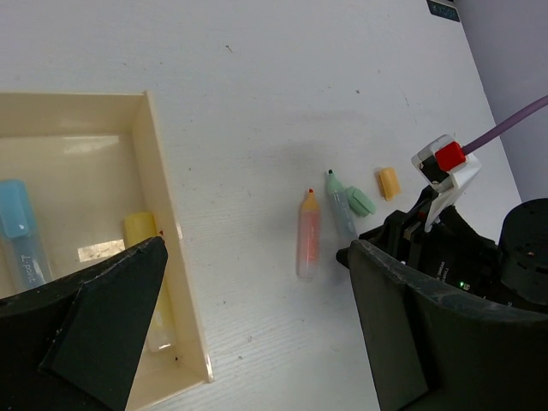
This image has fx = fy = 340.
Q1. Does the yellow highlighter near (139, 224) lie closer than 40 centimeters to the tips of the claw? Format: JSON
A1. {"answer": true}

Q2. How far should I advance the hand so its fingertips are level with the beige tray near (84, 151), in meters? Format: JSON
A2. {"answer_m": 0.143}

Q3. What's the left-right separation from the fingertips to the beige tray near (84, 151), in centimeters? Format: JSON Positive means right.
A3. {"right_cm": -15.8}

